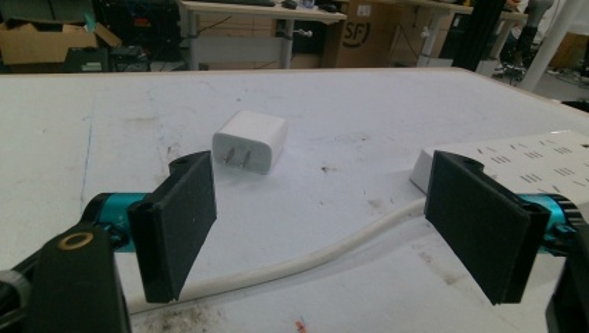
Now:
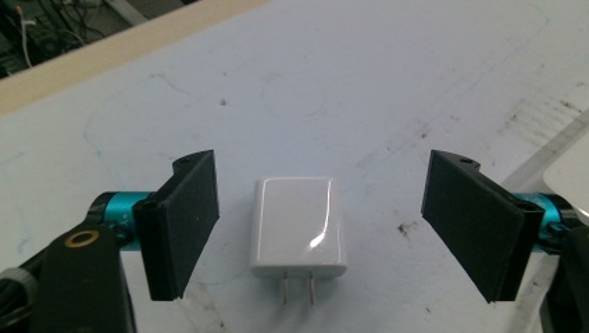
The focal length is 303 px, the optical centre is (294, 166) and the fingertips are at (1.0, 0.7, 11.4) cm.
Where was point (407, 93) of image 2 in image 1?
[363, 122]
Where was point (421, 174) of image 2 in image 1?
[352, 152]
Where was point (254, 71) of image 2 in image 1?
[266, 93]
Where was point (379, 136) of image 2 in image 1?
[332, 133]
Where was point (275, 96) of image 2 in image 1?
[273, 104]
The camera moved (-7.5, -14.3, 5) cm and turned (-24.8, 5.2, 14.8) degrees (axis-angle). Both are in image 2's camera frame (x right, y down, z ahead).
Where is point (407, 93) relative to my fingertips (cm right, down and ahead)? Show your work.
In image 1: (363, 122)
Lens distortion: small
Without the rotation = (363, 122) rotated by (24.8, -5.2, -14.8) degrees = (310, -45)
Disparity in y = -45 - 93 = -138 px
Pixels from centre = -45 - 166 = -211 px
Depth = (focal length * move down - pixels from centre * move ahead) / disparity = (303 * (-14.3) - (-211) * 5) / (-138) = (-4332.9 - (-1055)) / (-138) = -3277.9 / (-138) = 23.8 cm
Right of the camera = (x - centre x) * depth / focal length = (407 - 294) * 23.8 / 303 = 8.9 cm
Down from the camera = (y - centre y) * depth / focal length = (93 - 166) * 23.8 / 303 = -5.7 cm
Offset = (right, down, depth) - fingertips = (8.9, -5.7, 23.8) - (1.0, 0.7, 11.4) = (7.9, -6.4, 12.4) cm
Would the fingertips close on that exact spot? no
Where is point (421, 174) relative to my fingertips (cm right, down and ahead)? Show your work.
In image 1: (352, 152)
Lens distortion: small
Without the rotation = (352, 152) rotated by (24.8, -5.2, -14.8) degrees = (305, -2)
Disparity in y = -2 - 174 = -176 px
Pixels from centre = -2 - 166 = -168 px
Depth = (focal length * move down - pixels from centre * move ahead) / disparity = (303 * (-14.3) - (-168) * 5) / (-176) = (-4332.9 - (-840)) / (-176) = -3492.9 / (-176) = 19.8 cm
Right of the camera = (x - centre x) * depth / focal length = (421 - 294) * 19.8 / 303 = 8.3 cm
Down from the camera = (y - centre y) * depth / focal length = (174 - 166) * 19.8 / 303 = 0.5 cm
Offset = (right, down, depth) - fingertips = (8.3, 0.5, 19.8) - (1.0, 0.7, 11.4) = (7.3, -0.2, 8.4) cm
Would the fingertips close on that exact spot? no
